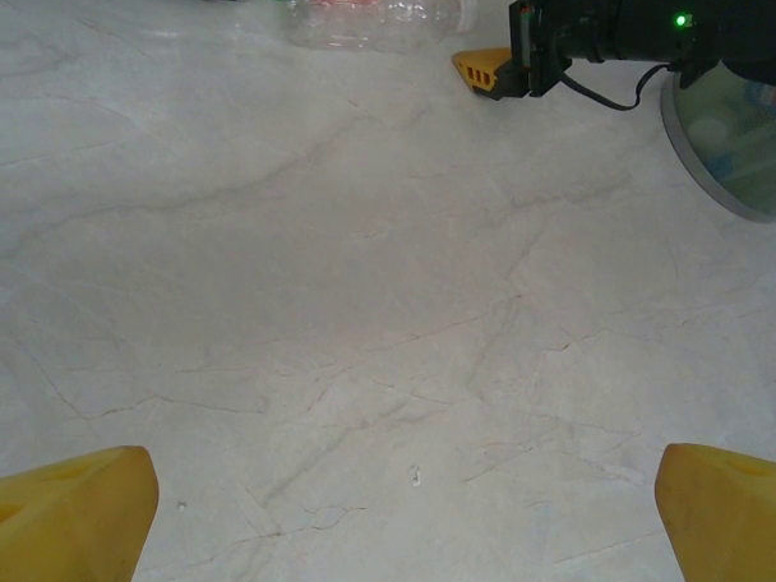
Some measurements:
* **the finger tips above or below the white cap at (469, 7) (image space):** Below
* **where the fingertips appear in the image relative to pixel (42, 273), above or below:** Below
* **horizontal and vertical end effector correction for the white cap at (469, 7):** Right by 6 centimeters / up by 10 centimeters
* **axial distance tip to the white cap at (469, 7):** 41 centimeters
